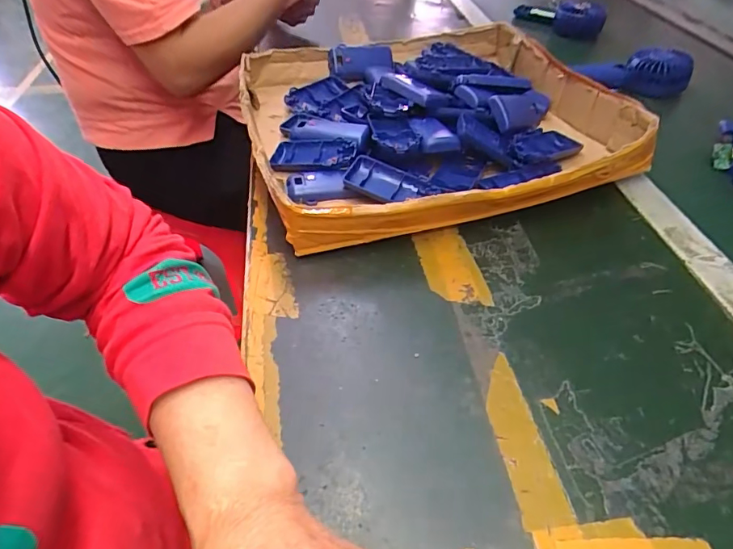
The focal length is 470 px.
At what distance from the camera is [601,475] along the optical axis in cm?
30.2

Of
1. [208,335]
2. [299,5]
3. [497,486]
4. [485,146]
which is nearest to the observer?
[208,335]

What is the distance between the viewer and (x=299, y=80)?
2.114 ft

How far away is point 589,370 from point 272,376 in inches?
9.27

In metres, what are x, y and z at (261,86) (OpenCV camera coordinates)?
(-0.138, -0.246, 0.621)

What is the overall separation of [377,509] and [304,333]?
143 millimetres

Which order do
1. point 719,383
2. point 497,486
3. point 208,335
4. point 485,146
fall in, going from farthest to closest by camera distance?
point 485,146 > point 719,383 > point 497,486 > point 208,335

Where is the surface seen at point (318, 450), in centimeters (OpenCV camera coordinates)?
(-3.2, 11.5, 31.1)

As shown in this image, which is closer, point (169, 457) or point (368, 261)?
point (169, 457)

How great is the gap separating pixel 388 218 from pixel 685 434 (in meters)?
0.270

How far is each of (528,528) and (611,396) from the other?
0.388ft

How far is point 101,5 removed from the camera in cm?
58.4

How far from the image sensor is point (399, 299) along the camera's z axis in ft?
1.344

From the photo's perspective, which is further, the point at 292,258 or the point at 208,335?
the point at 292,258

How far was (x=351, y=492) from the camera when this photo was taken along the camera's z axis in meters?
0.293

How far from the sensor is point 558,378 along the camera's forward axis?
35.0 cm

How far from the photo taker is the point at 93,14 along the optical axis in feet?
2.069

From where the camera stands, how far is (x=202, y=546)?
0.207 m

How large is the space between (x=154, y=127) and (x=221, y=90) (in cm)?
12.2

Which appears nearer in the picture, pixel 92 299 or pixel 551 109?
pixel 92 299

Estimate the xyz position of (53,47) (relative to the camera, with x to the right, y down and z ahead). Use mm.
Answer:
(-458, -333, 694)

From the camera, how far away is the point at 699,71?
0.635 meters

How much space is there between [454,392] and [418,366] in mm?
33
